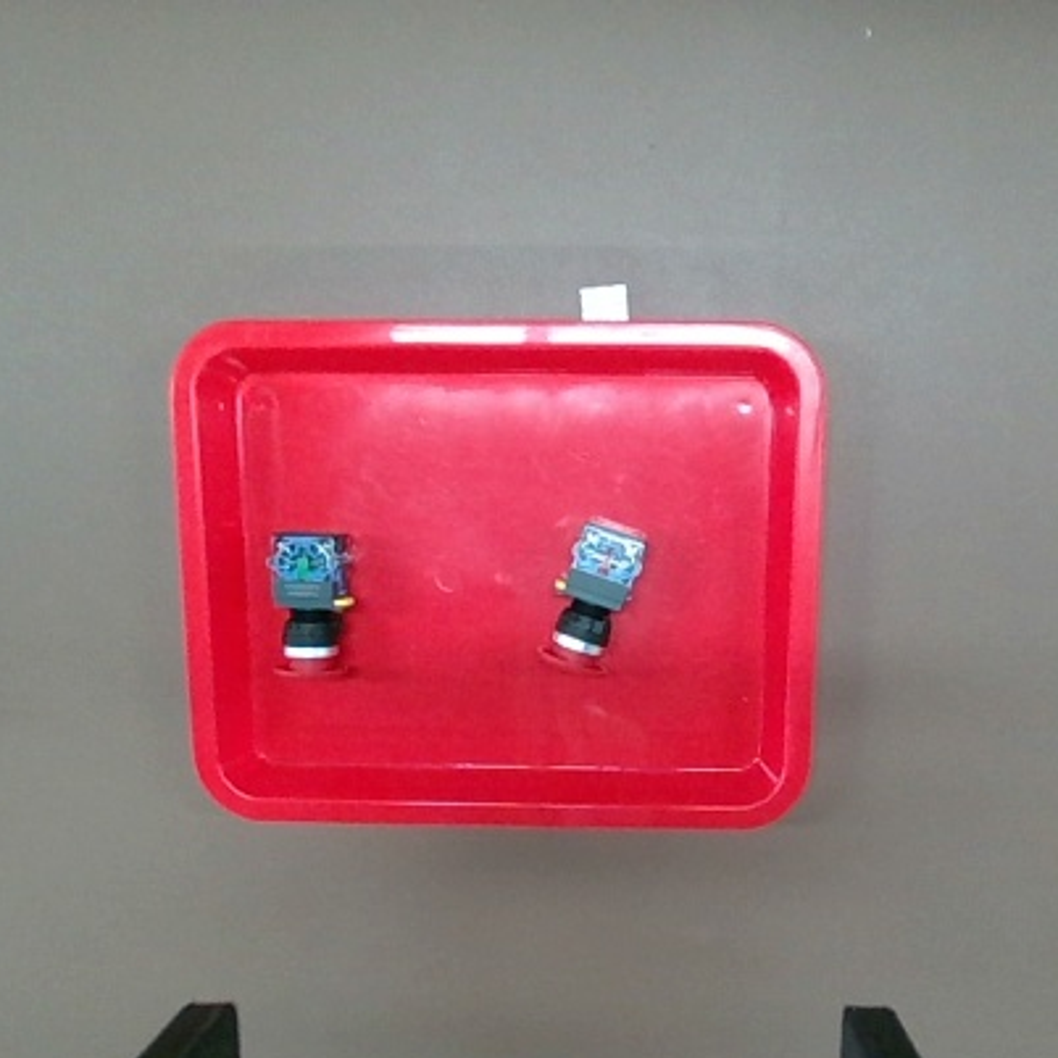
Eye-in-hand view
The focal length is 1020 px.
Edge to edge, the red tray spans 32.7cm.
